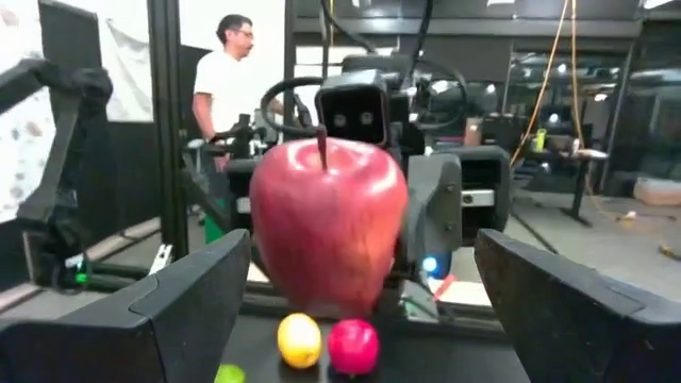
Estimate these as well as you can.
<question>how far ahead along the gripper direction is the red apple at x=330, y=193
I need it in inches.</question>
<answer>0.6in.</answer>
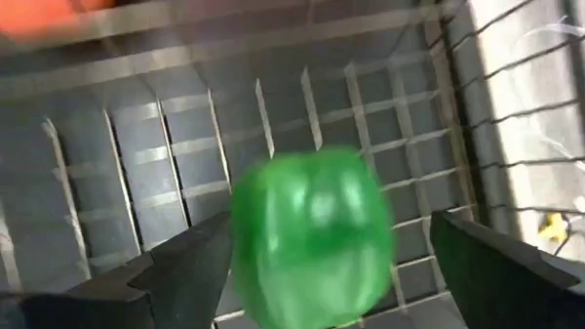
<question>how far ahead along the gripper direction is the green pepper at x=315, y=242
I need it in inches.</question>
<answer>0.4in.</answer>
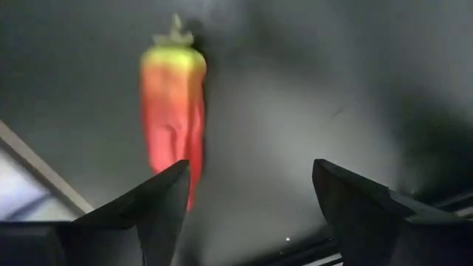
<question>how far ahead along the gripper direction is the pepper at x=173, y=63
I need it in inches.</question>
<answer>2.1in.</answer>
